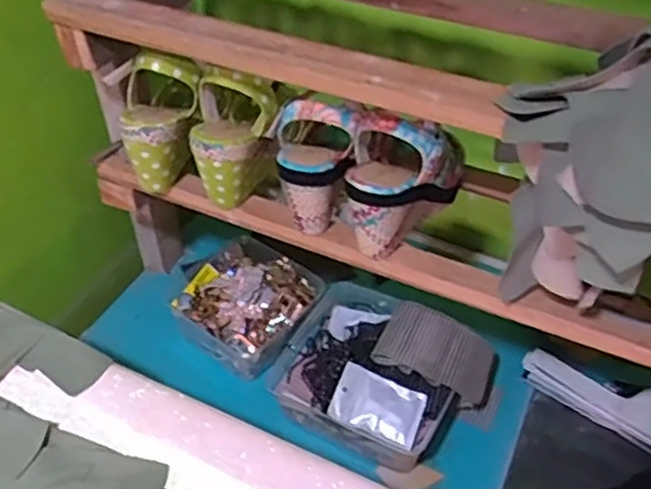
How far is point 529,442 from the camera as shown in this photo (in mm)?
817

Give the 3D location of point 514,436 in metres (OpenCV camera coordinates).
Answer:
(0.231, 0.234, 0.826)

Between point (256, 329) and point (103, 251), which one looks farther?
point (103, 251)

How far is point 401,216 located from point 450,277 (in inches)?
3.15

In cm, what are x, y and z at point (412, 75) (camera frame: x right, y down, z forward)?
(6.9, -13.4, 53.5)

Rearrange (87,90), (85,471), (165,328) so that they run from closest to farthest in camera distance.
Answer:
1. (85,471)
2. (87,90)
3. (165,328)

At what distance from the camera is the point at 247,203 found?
2.386 ft

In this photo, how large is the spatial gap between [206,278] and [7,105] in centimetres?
31.8

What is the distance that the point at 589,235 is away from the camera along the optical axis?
487mm

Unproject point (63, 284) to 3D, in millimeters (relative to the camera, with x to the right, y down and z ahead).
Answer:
(-353, 53, 913)

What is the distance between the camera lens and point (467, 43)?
0.818 metres

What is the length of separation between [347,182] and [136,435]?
31.6 cm

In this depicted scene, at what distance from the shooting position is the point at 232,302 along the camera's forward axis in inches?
33.69

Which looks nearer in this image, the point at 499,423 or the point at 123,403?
the point at 123,403

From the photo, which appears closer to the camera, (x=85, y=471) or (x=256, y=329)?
(x=85, y=471)

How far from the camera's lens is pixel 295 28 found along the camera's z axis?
0.950m

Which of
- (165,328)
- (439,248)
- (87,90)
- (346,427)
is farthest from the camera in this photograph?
(439,248)

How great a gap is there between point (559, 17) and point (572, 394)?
0.444 meters

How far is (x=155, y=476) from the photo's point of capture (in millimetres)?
626

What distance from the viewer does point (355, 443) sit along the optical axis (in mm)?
760

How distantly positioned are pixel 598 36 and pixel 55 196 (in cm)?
65.6

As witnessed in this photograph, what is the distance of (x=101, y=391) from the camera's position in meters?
0.677

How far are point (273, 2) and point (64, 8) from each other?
0.348 m
